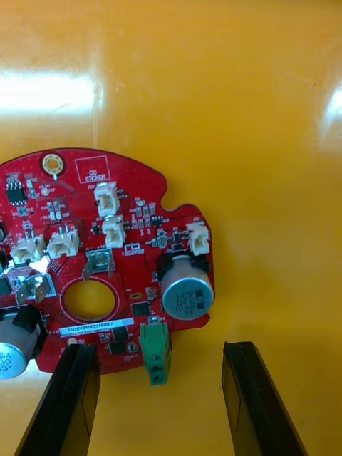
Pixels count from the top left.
distance from the red circuit board at (x=128, y=214) to the green connector at (x=155, y=353) = 5.0 cm
the red circuit board at (x=128, y=214) depth value = 9.1 cm
the green connector at (x=155, y=353) length = 2.2 cm
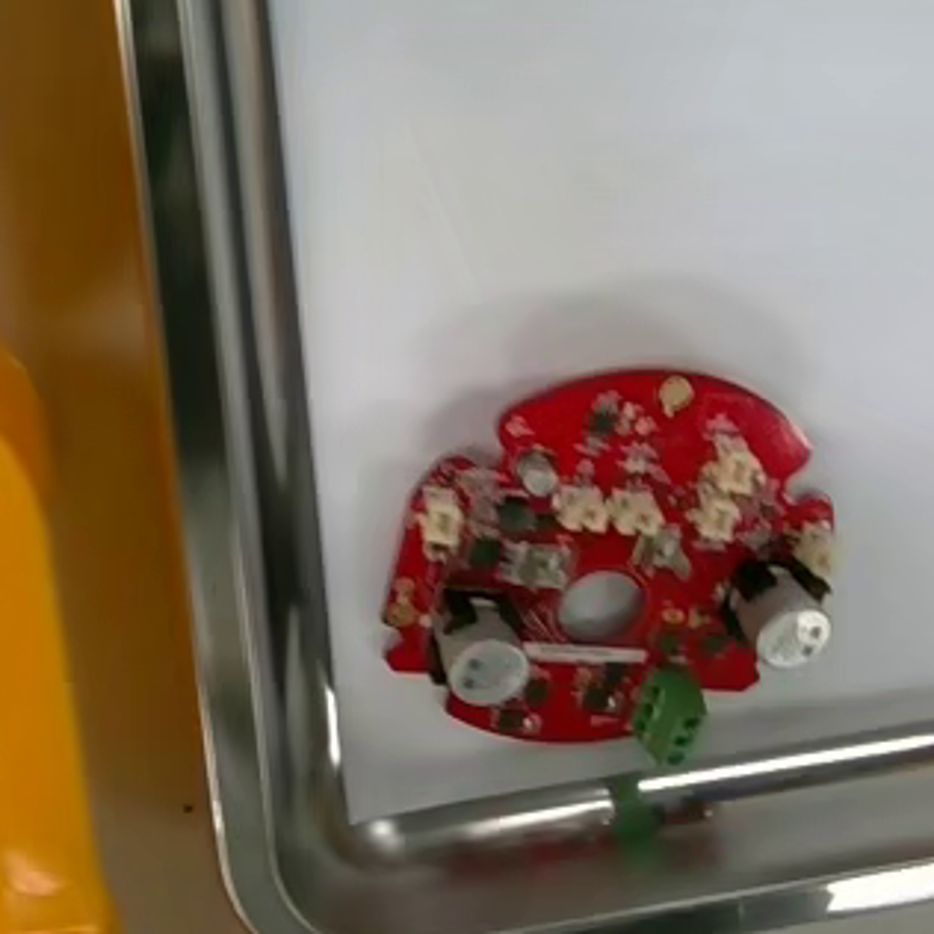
the board at (x=613, y=554) depth value = 23.5 cm
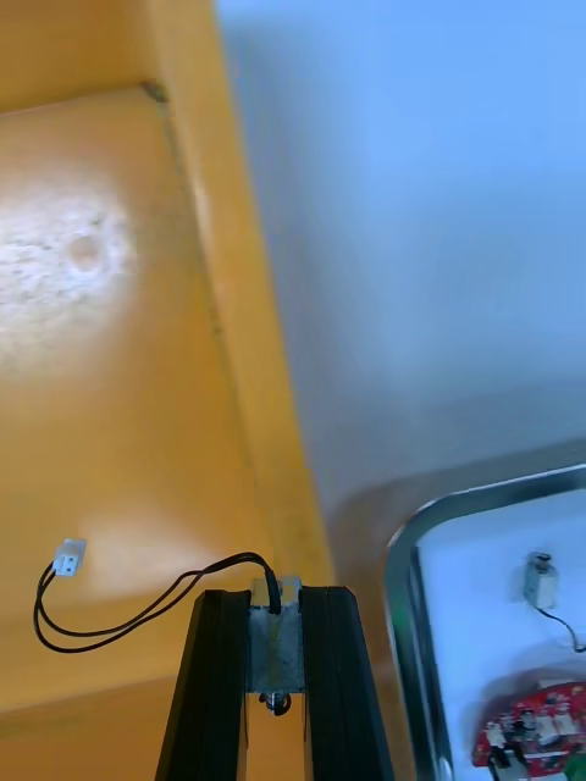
the white plug at (x=67, y=558) depth value = 22.5 cm
